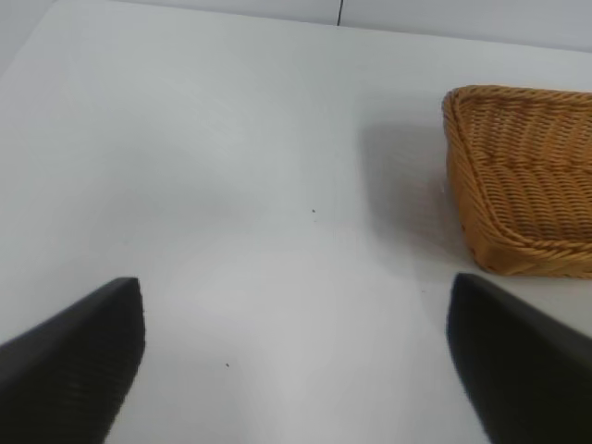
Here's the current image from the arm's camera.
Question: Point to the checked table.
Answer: not in this picture

Question: Point to the basket, then give the depth in cm.
Answer: (527, 185), 49.0 cm

